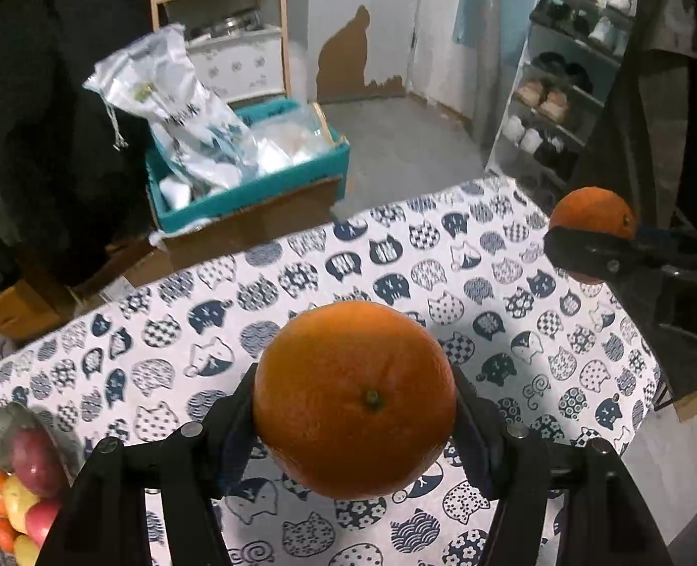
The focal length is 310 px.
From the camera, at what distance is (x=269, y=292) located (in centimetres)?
30.6

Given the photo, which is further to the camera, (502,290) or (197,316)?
(502,290)

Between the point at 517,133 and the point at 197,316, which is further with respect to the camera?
the point at 517,133

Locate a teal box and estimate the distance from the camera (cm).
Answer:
(250,188), 45.0 cm

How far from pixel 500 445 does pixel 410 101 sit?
1.925 m

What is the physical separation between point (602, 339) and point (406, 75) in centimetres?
182.5

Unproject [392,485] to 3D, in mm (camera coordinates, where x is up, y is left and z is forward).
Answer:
(-58, -13, 75)

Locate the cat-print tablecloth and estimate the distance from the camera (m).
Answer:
[405,269], 0.343 m

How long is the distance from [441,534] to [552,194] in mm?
1166

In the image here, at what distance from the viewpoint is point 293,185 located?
49.6 cm

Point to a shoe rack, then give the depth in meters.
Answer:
[561,98], 0.713 meters

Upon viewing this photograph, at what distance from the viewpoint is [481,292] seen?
337 millimetres

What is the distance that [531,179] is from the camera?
3.310 ft

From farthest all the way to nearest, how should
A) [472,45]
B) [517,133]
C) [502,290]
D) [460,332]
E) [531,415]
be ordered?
[472,45] → [517,133] → [502,290] → [460,332] → [531,415]

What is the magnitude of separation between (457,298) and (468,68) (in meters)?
1.542

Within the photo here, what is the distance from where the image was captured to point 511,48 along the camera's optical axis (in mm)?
930

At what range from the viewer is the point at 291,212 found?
1.774ft

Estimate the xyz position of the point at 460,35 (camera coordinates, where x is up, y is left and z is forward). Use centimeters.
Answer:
(129.5, -57.6, 115.3)

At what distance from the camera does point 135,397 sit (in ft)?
0.706

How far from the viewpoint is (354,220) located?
0.352 m
